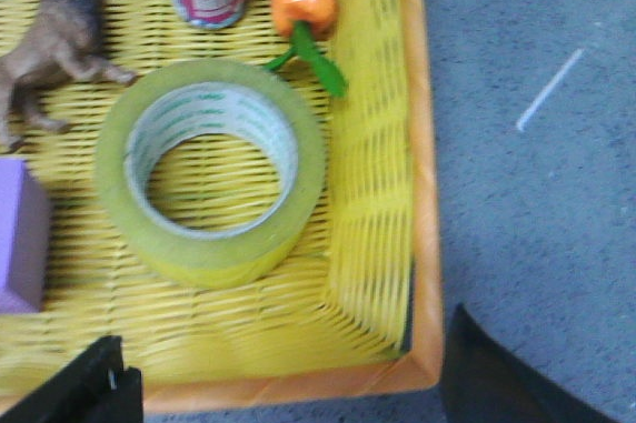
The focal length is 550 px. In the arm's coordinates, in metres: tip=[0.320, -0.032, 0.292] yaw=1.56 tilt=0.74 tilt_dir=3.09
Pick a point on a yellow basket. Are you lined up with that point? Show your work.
Yellow basket: pixel (316, 331)
Going straight down, the gripper lands at: (279, 406)
Gap right in the picture ≈ 0.020 m
Gap up in the picture ≈ 0.037 m
Picture right, in the arm's axes = (cos(yaw), sin(yaw)) = (cos(1.56), sin(1.56)) = (0.011, 1.000)
Picture up, in the arm's axes = (-sin(yaw), cos(yaw)) = (-1.000, 0.011)
Move = gap right · picture right + gap up · picture up = 0.020 · (0.011, 1.000) + 0.037 · (-1.000, 0.011) = (-0.037, 0.020) m
New position = tip + move = (0.320, -0.032) + (-0.037, 0.020) = (0.283, -0.012) m
Length of the move = √((-0.037)² + 0.020²) = 0.042 m
Lined up (within 0.02 m)? 0.042 ≥ 0.02, so no
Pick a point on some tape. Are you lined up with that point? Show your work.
Tape: pixel (182, 101)
Going straight down, the gripper lands at: (279, 406)
Gap right in the picture ≈ -0.048 m
Gap up in the picture ≈ 0.150 m
Picture right, in the arm's axes = (cos(yaw), sin(yaw)) = (cos(1.56), sin(1.56)) = (0.011, 1.000)
Picture up, in the arm's axes = (-sin(yaw), cos(yaw)) = (-1.000, 0.011)
Move = gap right · picture right + gap up · picture up = -0.048 · (0.011, 1.000) + 0.150 · (-1.000, 0.011) = (-0.151, -0.046) m
New position = tip + move = (0.320, -0.032) + (-0.151, -0.046) = (0.169, -0.078) m
Length of the move = √((-0.151)² + (-0.046)²) = 0.158 m
Lined up (within 0.02 m)? 0.158 ≥ 0.02, so no
